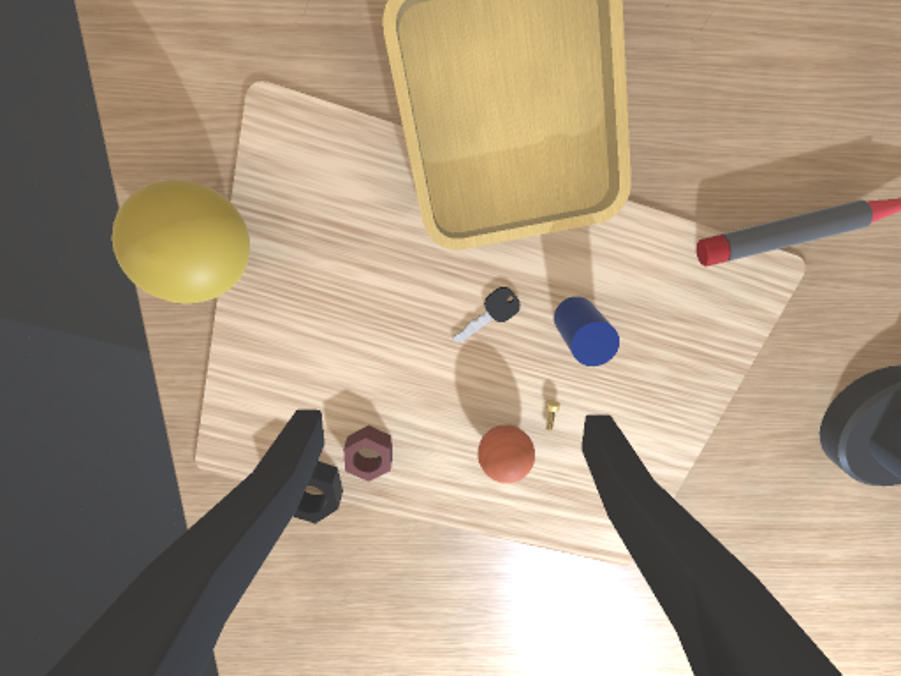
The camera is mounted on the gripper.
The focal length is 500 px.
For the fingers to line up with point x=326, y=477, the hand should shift 0.092 m left.
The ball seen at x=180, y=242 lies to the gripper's left.
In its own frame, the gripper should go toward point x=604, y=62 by 0.080 m right and 0.113 m up.
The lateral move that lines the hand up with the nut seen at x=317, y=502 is 0.102 m left.
